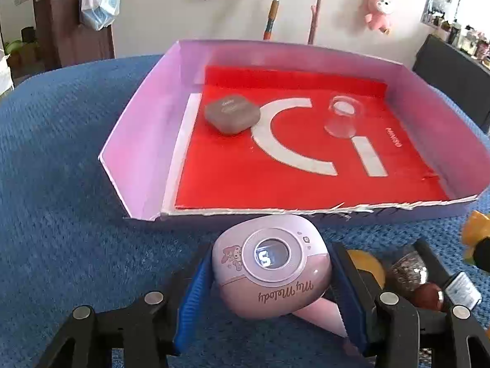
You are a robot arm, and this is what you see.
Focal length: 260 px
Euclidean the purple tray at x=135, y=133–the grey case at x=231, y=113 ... 107 millimeters.
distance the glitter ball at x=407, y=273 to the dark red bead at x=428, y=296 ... 23 millimeters.
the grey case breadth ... 55 millimeters.
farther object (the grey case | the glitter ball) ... The grey case.
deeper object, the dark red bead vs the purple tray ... The purple tray.
